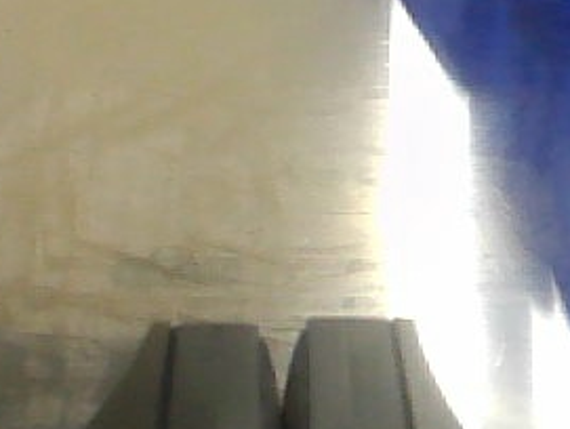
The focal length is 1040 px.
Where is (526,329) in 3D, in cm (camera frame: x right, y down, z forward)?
(5.7, 2.7, 24.7)

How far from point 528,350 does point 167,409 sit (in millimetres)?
159

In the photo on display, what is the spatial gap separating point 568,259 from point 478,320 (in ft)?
0.131

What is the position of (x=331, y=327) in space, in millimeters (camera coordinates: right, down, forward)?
(5, 11, 107)

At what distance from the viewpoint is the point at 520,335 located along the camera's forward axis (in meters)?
0.244

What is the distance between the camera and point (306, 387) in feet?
0.313

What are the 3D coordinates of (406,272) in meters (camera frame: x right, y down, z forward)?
(0.031, 0.015, 0.267)

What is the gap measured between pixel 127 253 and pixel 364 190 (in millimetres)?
74

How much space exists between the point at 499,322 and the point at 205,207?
0.089 meters

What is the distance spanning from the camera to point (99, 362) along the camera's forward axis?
0.761 ft

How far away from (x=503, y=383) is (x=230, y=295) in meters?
0.068

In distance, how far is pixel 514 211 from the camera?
0.965ft

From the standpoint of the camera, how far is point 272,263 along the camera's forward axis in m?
0.268

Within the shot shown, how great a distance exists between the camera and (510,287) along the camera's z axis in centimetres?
26.2

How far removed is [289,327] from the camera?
0.247 m

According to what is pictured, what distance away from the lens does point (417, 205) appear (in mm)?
295

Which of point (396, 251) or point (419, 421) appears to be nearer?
point (419, 421)

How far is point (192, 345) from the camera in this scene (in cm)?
10.6

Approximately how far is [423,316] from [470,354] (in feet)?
0.057
